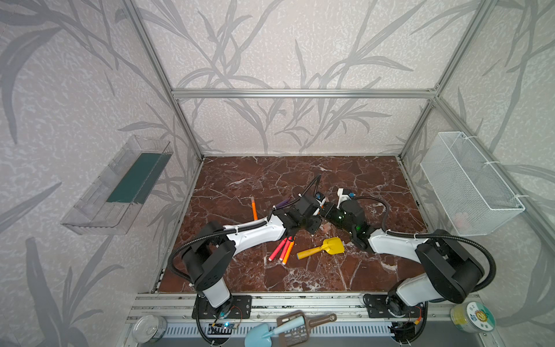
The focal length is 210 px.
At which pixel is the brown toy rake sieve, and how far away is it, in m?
(284, 318), 0.729 m
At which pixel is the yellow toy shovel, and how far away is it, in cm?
(333, 245), 89.8 cm
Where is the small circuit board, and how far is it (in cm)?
(229, 326), 71.5 cm
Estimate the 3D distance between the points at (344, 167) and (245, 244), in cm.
81.5
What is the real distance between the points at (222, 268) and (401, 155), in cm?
117.5
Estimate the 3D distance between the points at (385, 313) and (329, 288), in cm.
20.2
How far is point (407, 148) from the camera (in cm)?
121.0
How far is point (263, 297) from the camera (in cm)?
78.4
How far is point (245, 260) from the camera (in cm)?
86.0
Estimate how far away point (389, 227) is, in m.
0.95
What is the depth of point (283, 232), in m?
0.60
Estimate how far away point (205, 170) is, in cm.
117.0
